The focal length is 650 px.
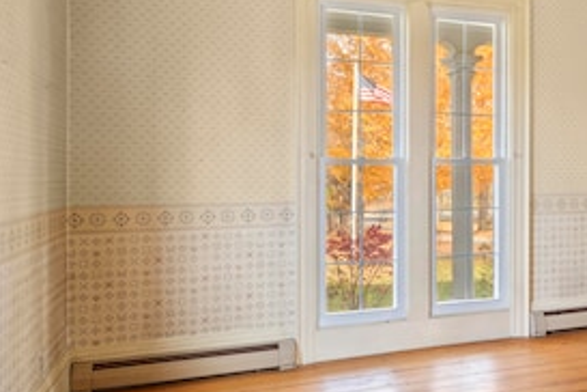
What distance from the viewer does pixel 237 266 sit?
13.7 feet

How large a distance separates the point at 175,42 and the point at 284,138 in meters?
0.84

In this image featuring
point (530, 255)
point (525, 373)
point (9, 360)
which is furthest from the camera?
point (530, 255)

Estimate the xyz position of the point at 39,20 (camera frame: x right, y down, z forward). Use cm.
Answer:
(-112, -81, 330)

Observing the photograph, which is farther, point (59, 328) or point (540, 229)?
point (540, 229)

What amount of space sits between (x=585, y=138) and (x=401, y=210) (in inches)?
61.0

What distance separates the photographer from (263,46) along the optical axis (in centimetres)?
412

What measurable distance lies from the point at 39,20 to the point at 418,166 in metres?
2.29

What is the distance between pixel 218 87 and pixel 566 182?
8.30ft

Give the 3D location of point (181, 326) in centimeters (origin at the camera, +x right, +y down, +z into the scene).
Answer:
(-61, 76, 411)

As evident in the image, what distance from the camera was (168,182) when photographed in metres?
4.08

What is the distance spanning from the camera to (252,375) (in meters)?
4.08

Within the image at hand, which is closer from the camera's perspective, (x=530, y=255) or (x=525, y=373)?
(x=525, y=373)

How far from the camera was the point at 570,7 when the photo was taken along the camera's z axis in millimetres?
4484

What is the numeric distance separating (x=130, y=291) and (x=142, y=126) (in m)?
0.95

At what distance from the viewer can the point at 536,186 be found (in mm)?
4471

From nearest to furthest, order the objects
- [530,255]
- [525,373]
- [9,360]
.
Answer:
[9,360], [525,373], [530,255]

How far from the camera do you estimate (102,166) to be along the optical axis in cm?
403

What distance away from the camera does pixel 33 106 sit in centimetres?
319

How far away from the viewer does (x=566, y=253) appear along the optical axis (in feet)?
14.9

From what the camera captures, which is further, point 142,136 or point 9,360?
point 142,136

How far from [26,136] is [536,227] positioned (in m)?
3.21

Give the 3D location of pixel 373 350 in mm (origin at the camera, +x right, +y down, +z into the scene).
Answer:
(539, 1006, 4308)
